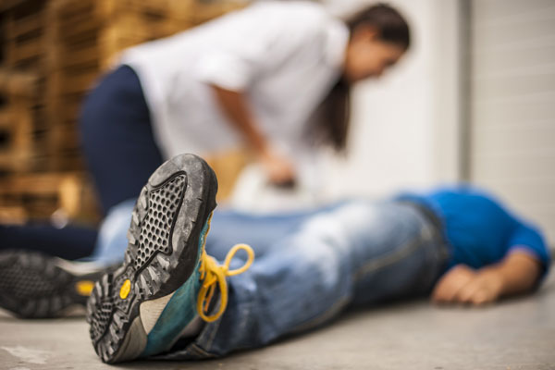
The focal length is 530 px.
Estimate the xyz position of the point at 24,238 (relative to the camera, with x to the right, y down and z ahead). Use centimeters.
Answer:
(-64, 14, 135)

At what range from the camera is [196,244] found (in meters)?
0.70

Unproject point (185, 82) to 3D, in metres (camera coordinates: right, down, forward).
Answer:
(-0.29, -0.33, 1.69)

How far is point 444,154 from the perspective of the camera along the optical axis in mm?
3449

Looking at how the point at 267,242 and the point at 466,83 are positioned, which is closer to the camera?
the point at 267,242

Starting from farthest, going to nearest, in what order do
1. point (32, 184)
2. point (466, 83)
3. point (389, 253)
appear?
point (466, 83) → point (32, 184) → point (389, 253)

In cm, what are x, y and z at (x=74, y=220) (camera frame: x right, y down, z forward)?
(-99, 17, 259)

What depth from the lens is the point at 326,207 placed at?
155 centimetres

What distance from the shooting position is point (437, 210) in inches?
55.0

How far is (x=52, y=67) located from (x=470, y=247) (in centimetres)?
263

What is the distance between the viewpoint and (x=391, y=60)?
6.15 ft

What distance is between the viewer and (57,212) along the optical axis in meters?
2.74

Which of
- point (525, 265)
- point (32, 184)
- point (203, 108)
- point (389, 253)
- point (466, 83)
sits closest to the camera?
point (389, 253)

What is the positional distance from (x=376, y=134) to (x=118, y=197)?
8.68 feet

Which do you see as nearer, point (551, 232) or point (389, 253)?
point (389, 253)

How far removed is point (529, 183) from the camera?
10.7ft

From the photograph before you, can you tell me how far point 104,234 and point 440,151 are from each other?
261 centimetres

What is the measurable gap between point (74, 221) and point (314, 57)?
148cm

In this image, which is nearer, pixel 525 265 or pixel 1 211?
pixel 525 265

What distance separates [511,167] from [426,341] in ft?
8.59

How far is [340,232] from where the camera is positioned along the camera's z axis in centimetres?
113

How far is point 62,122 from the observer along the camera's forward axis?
313 cm

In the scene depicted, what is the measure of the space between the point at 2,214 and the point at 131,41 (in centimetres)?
118
